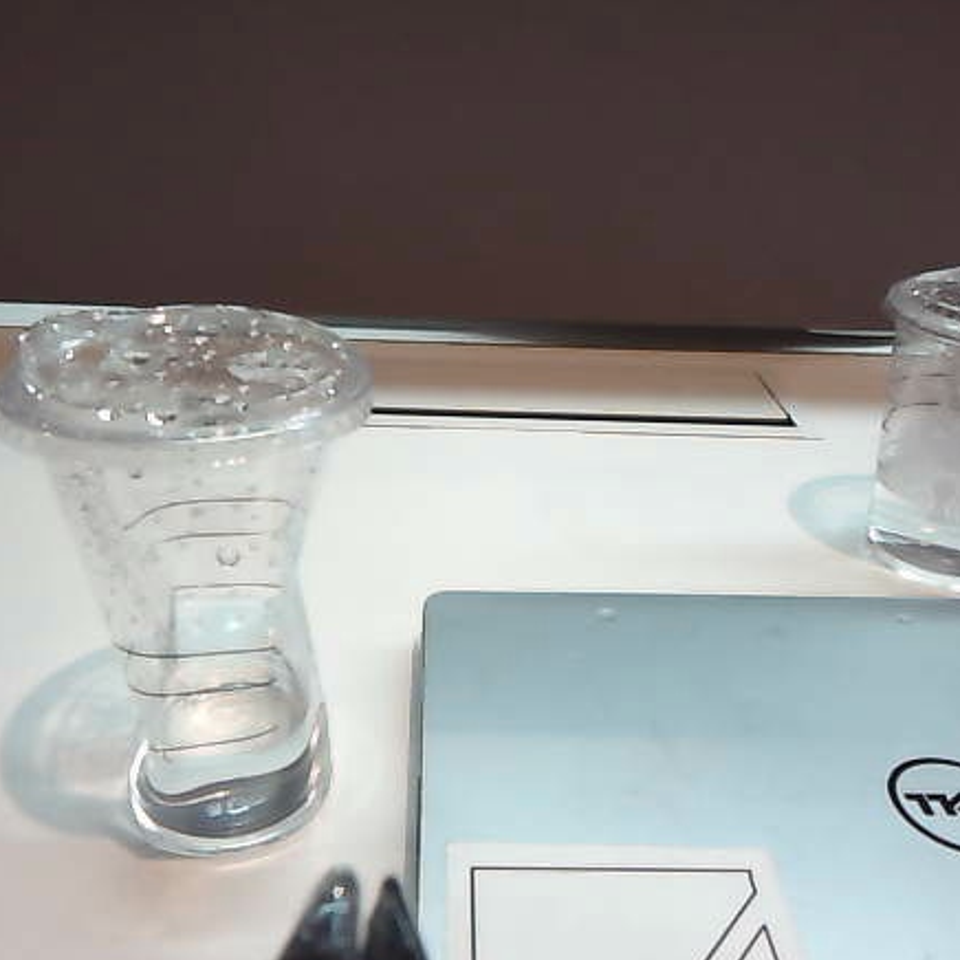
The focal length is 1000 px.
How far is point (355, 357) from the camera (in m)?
0.268
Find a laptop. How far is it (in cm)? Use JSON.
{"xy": [932, 762], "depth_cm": 32.4}
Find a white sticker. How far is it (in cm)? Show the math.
Pixel: (573, 939)
Opposite edges: (450, 940), (795, 940)
Span in pixels = 795 - 450 = 345 px
Real span ~ 9.0 cm
Distance = focal length * real span / span in pixels = 1000 * 9.0 / 345 = 26.1 cm
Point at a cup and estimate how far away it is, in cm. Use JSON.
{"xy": [183, 421], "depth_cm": 22.9}
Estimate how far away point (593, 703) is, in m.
0.345
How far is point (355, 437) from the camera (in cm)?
58.0
